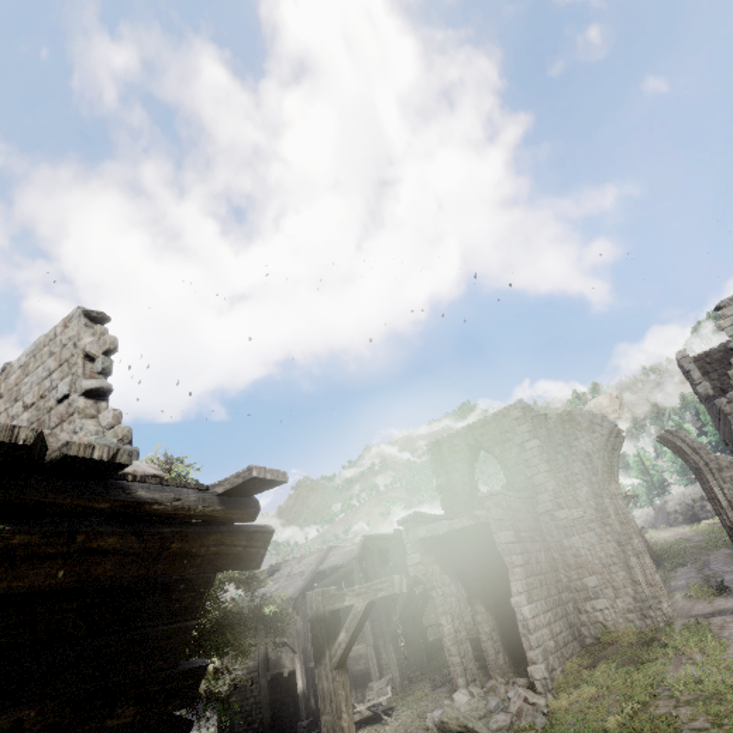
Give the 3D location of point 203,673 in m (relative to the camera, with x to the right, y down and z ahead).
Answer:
(-1.72, 3.28, 4.75)

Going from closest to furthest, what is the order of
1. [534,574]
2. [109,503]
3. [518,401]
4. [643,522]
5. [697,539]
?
[109,503] < [534,574] < [518,401] < [697,539] < [643,522]

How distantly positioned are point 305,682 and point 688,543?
29906mm

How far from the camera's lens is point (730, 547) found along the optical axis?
86.1 ft

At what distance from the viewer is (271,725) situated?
21.1 metres

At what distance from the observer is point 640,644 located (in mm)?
15264

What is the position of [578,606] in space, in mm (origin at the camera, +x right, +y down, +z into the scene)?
(8879, 10075, 17942)

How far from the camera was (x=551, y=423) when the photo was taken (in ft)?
69.8

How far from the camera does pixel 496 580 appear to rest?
20.3 metres

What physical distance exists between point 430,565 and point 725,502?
37.6 ft

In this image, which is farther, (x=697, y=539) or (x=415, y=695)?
(x=697, y=539)

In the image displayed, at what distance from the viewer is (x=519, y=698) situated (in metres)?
12.4

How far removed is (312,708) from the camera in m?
20.8

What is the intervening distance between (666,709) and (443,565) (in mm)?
8921

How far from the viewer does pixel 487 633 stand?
59.4 ft

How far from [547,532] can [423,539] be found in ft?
20.9

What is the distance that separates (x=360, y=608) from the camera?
17.3 ft

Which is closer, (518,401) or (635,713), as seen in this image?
(635,713)

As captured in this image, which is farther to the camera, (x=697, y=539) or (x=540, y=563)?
(x=697, y=539)

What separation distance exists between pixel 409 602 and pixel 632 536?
14665 millimetres

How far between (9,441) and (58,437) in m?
3.14

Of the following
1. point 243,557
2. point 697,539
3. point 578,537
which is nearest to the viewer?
point 243,557

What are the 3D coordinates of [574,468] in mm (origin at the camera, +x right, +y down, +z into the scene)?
(9578, 4756, 20025)
